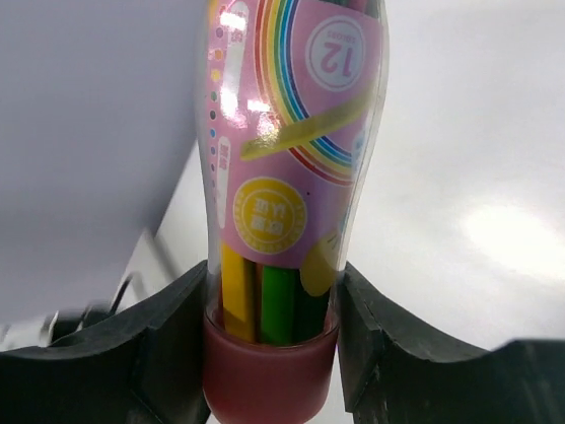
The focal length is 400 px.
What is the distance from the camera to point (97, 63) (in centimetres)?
60.2

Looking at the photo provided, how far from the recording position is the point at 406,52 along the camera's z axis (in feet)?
1.12

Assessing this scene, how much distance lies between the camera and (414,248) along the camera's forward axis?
0.928 feet

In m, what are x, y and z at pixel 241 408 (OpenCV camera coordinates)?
(-0.011, 0.055, 0.110)

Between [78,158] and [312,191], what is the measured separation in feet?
2.10

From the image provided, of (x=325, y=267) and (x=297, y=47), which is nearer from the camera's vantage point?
(x=297, y=47)

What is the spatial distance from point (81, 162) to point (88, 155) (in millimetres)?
16

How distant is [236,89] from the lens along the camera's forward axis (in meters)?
0.09

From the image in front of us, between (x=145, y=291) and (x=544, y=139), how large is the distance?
57.9 cm

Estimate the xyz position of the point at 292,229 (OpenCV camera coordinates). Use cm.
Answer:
(0.2, 0.4, 9.5)

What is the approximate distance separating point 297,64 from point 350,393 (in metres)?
0.08

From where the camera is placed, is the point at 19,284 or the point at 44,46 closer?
the point at 44,46

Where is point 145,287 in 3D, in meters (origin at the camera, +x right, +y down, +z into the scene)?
(-0.221, 0.122, 0.644)

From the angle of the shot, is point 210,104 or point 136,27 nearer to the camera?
point 210,104

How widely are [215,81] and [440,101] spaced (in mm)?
254

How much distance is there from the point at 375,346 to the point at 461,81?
271 millimetres

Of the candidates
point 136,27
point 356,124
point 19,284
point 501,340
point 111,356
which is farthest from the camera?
point 19,284

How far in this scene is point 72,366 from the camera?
5.0cm

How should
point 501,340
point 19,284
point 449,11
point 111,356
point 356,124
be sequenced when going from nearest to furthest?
1. point 111,356
2. point 356,124
3. point 501,340
4. point 449,11
5. point 19,284

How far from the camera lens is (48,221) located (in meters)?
0.64

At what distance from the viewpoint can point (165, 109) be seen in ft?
2.20

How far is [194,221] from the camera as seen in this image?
0.58 metres

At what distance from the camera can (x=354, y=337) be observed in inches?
3.87
